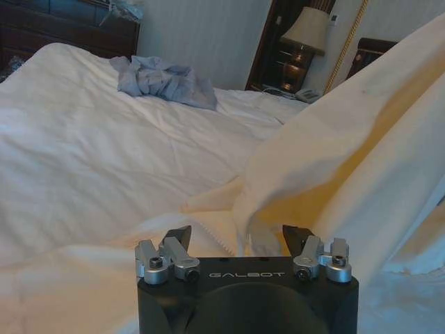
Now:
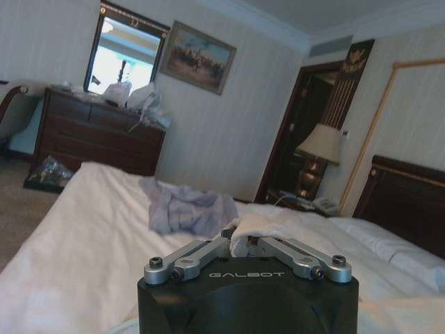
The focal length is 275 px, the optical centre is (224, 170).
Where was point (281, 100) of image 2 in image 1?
out of view
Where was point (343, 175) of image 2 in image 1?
[328, 65]
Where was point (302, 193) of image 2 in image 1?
[286, 87]
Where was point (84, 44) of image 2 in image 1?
out of view
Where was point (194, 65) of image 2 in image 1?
out of view
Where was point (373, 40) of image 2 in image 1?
out of view
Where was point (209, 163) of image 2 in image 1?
[192, 64]
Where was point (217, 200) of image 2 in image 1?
[191, 72]
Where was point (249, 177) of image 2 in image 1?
[235, 79]
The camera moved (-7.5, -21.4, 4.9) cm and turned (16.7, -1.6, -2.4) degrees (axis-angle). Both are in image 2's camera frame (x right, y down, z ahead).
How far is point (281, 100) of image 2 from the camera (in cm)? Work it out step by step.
In image 1: out of view, so can't triangulate
Estimated depth ~ 380.5 cm
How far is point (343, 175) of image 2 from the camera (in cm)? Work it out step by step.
In image 1: (328, 65)
Lens distortion: small
With the camera's turn undone = (328, 65) rotated by (-16.7, 1.6, 2.4) degrees = (333, 153)
Shift in y = 153 - 175 = -22 px
Pixels from centre = 153 - 170 = -17 px
Depth = (focal length * move down - pixels from centre * move ahead) / shift = (275 * (-21.4) - (-17) * 4.9) / (-22) = (-5885 - (-83.3)) / (-22) = -5801.7 / (-22) = 263.7 cm
